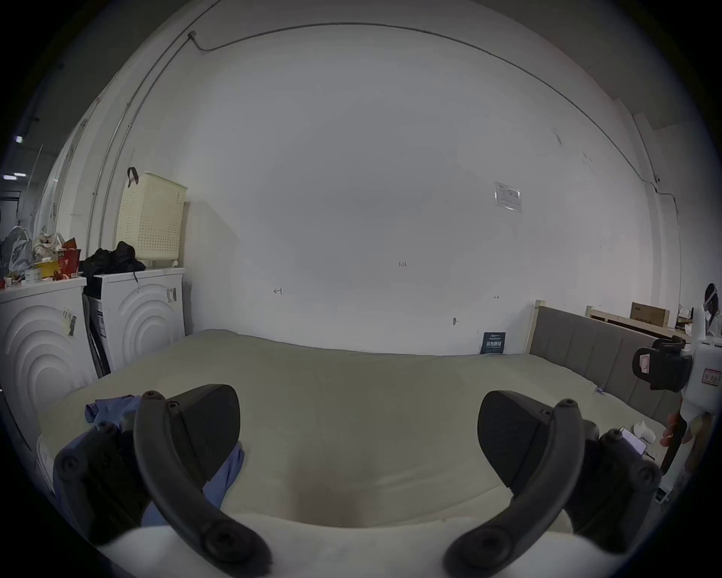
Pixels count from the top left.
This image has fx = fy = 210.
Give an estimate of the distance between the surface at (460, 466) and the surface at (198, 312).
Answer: 147.7 cm
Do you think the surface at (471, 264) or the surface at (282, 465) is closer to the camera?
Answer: The surface at (282, 465)
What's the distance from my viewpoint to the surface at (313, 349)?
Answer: 103.1 cm
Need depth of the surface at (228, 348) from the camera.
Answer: 86.0 cm
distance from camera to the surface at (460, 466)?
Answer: 34.4 cm
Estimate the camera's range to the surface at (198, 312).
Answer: 108.2 cm
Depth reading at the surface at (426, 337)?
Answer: 112.1 cm
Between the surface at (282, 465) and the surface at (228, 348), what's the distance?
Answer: 71.1 cm
